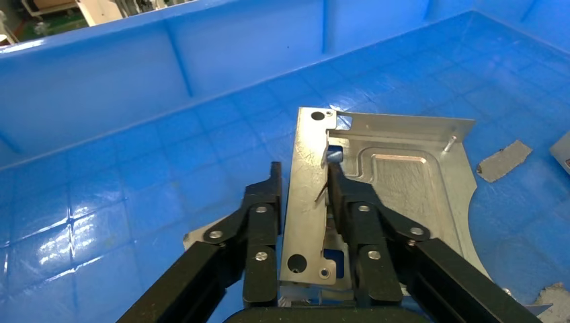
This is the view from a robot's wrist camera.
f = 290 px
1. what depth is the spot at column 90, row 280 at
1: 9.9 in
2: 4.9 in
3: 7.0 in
1
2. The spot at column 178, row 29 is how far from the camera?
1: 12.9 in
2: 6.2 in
1
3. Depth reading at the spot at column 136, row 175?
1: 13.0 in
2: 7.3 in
1
